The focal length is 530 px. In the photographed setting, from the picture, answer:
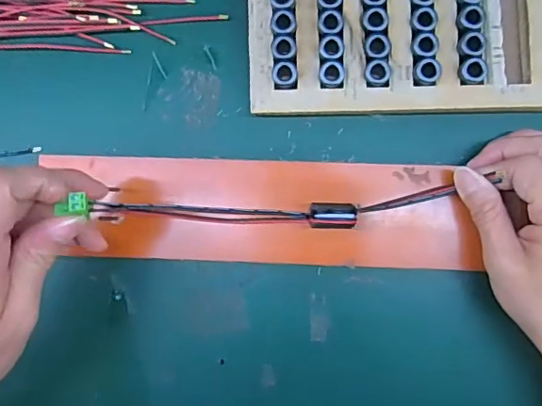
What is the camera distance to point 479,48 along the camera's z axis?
0.340 meters

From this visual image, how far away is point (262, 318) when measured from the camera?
378 mm

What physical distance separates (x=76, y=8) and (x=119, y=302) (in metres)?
0.217

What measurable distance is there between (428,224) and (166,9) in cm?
24.5

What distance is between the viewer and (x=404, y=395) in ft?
1.248

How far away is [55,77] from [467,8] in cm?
29.6

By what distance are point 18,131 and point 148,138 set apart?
0.097 m

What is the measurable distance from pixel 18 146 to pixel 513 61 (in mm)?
364

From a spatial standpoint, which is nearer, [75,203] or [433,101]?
[75,203]

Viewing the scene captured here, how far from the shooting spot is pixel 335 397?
381mm

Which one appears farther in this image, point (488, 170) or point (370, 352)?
point (370, 352)

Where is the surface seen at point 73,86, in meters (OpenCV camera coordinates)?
(-0.146, -0.087, 0.391)

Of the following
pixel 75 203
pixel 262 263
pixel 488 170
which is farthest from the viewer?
pixel 262 263

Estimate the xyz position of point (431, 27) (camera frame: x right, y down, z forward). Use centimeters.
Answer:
(10.6, -11.6, 34.2)

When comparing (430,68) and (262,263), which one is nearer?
(430,68)

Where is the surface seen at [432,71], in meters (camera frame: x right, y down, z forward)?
(0.107, -0.088, 0.343)

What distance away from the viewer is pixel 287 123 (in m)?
0.381

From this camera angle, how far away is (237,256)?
38.1cm

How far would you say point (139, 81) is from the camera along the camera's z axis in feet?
1.278

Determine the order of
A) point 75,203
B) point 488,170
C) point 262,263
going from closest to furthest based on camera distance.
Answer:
point 75,203, point 488,170, point 262,263

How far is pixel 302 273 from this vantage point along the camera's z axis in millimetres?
377

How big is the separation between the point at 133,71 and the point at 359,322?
0.247 meters

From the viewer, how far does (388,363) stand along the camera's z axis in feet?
1.251
